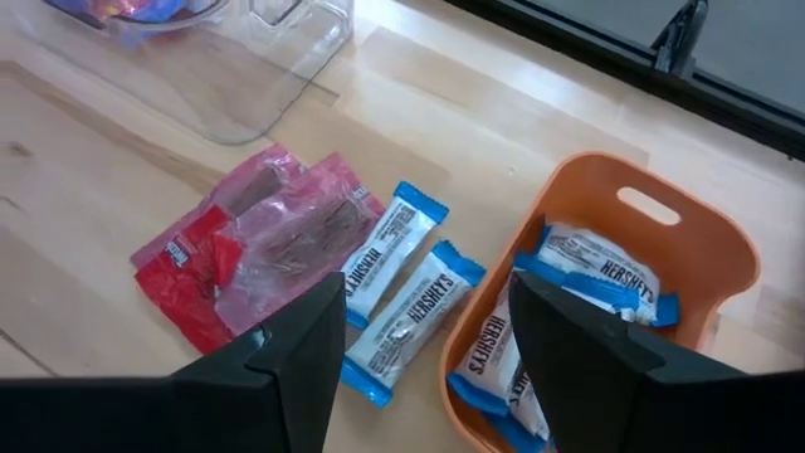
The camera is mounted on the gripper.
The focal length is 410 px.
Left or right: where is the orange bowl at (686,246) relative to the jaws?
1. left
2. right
2. right
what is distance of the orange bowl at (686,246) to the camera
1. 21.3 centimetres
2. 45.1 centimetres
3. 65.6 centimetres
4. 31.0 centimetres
1. 21.3 centimetres
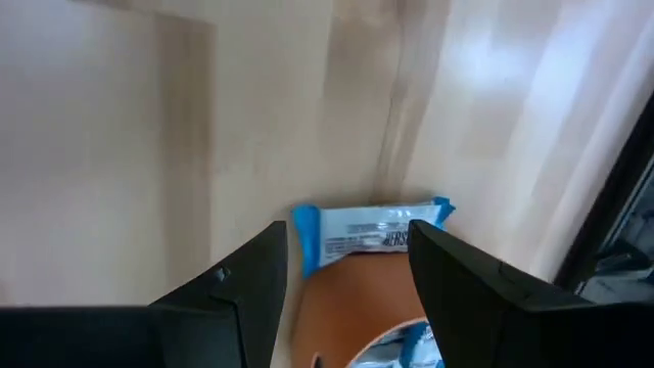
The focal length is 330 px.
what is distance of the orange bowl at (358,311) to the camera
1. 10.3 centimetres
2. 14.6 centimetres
2. 14.6 centimetres
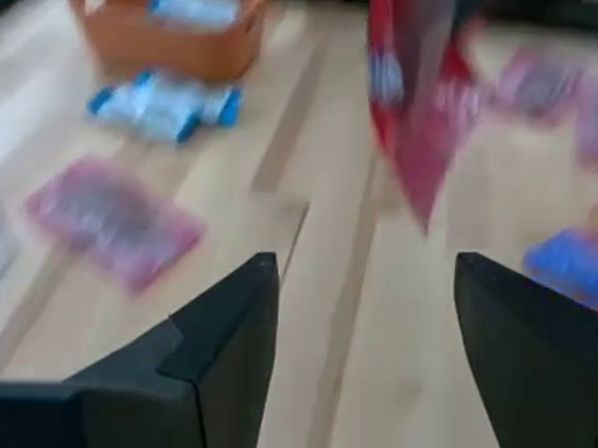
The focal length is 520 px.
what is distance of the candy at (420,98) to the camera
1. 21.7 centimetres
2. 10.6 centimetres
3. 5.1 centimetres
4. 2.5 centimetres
2. 10.6 centimetres
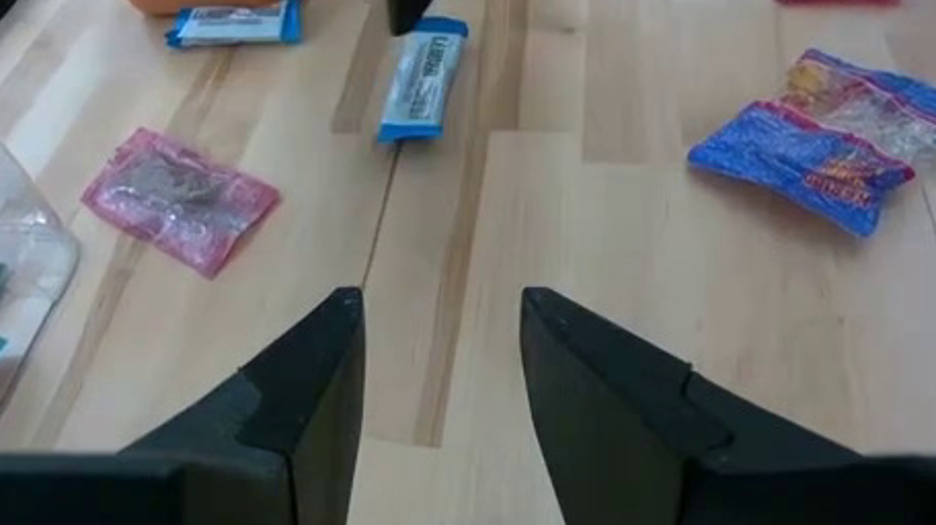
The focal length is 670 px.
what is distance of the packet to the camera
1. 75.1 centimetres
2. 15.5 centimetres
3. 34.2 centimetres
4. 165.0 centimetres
3. 34.2 centimetres
